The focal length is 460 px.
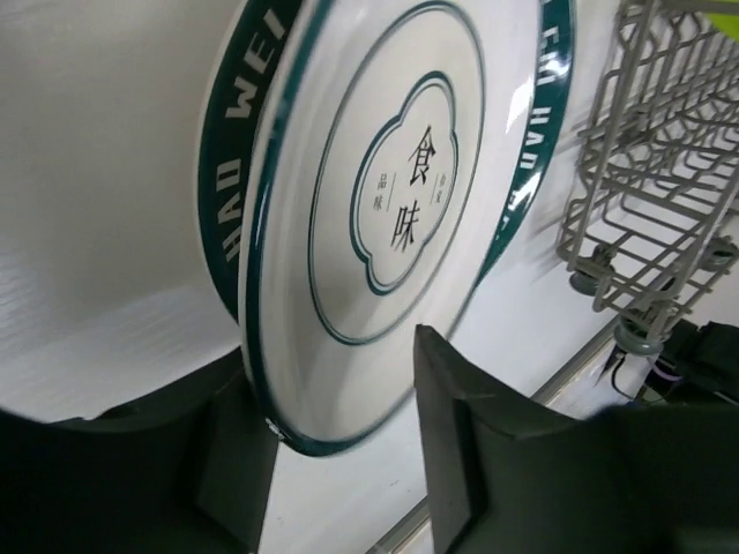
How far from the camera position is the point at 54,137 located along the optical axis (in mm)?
107

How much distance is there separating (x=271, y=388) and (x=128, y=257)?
6.3cm

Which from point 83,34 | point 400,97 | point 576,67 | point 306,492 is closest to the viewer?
point 83,34

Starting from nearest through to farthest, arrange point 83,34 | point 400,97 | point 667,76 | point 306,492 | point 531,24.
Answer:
point 83,34 → point 400,97 → point 531,24 → point 306,492 → point 667,76

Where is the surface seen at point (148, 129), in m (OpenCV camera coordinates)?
(-0.058, -0.040, 0.119)

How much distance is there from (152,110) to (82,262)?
0.152 feet

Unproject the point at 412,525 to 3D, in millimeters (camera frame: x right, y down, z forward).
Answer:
(42, 238, 438)

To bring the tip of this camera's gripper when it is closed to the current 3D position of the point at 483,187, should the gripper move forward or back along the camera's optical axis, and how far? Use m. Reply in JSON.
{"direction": "forward", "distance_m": 0.042}

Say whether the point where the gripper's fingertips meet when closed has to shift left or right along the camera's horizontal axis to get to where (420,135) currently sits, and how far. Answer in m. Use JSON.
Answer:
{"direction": "right", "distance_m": 0.022}

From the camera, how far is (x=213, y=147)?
107 millimetres

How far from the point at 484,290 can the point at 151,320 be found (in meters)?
0.208

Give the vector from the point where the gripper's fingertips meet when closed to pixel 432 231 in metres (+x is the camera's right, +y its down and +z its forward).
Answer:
(0.030, -0.036, 0.026)

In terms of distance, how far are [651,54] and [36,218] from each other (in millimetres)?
335

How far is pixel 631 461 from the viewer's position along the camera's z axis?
33 millimetres

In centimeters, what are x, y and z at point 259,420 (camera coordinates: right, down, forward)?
(-2.7, 3.4, 10.9)

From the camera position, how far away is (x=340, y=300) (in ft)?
0.449

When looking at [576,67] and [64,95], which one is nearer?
[64,95]

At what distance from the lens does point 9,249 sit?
0.368 ft

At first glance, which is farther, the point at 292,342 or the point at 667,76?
the point at 667,76

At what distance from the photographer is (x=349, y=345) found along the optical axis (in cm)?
14.6

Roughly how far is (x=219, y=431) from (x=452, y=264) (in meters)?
0.136

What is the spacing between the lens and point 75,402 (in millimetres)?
145

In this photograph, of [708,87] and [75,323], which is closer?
[75,323]

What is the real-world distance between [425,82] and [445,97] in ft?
0.044

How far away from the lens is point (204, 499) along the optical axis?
0.073 meters

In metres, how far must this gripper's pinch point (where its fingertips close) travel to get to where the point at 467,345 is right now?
0.192

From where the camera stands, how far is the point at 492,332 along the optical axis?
34.2 centimetres
